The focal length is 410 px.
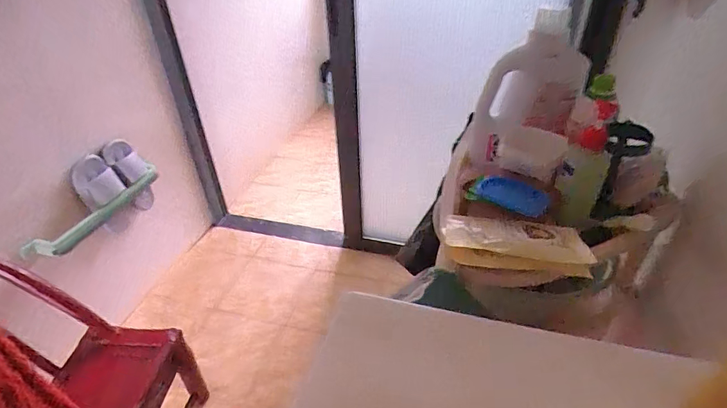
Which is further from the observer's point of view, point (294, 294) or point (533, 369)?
point (294, 294)

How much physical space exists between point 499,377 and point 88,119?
4.718ft

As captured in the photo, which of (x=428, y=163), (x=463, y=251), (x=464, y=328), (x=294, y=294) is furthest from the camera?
(x=294, y=294)

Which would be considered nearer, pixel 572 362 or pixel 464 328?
pixel 572 362

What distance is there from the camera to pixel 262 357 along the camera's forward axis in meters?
1.319

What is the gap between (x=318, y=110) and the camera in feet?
6.465

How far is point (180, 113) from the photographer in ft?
5.157

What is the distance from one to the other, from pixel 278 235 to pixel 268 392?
642mm

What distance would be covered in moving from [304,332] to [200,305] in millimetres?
418

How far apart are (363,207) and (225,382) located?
79.5 centimetres

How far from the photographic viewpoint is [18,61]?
1200mm

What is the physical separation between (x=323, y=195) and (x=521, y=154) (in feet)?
4.142

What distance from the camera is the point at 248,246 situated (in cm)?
166.0

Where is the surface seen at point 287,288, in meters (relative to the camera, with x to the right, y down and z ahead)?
(-0.284, 0.315, 1.518)

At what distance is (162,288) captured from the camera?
1493 mm

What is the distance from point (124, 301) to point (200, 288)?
0.793 feet

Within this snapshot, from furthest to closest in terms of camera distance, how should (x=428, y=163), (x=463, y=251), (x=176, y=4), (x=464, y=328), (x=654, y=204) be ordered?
1. (x=176, y=4)
2. (x=428, y=163)
3. (x=654, y=204)
4. (x=463, y=251)
5. (x=464, y=328)

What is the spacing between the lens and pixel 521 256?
1.578 ft

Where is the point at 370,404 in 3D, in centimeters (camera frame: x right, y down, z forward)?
(0.8, 20.8, 42.3)

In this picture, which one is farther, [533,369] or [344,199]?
[344,199]

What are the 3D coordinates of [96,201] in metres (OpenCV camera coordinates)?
(-0.811, -0.007, 1.237)

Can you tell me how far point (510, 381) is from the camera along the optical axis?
1.338ft

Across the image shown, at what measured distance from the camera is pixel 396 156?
137.1 centimetres
